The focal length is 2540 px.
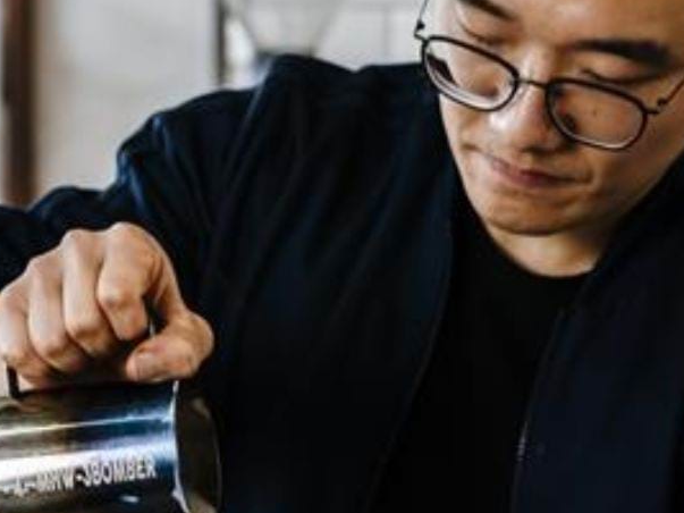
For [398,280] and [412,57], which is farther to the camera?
[412,57]

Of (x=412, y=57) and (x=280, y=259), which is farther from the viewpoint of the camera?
(x=412, y=57)

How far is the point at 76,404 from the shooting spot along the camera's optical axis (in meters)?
1.54

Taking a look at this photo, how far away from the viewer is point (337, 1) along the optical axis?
3303 millimetres

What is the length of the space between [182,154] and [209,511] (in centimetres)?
33

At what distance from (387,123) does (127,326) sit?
1.29 feet

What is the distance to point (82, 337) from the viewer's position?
1493 millimetres

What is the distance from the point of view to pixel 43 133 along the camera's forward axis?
380cm

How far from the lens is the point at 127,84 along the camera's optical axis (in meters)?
3.72

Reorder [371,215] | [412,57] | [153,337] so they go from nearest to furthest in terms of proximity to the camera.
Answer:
[153,337] → [371,215] → [412,57]

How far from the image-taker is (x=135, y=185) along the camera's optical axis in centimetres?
181

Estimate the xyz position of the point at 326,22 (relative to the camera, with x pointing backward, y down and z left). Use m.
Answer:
(-3.32, -0.31, 0.02)

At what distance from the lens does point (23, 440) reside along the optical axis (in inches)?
60.8

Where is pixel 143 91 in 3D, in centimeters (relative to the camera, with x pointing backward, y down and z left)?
(-370, -24, 29)

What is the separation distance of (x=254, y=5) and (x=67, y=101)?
22.1 inches

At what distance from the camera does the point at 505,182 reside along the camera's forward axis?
5.19 feet

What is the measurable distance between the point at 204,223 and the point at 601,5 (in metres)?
0.40

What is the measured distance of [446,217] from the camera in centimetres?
177

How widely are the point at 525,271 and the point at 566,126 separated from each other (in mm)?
245

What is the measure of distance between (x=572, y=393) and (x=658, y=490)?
3.5 inches

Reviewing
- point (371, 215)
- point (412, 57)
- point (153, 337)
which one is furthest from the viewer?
point (412, 57)

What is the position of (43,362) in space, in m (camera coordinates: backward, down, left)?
(-1.52, 0.06, 0.18)
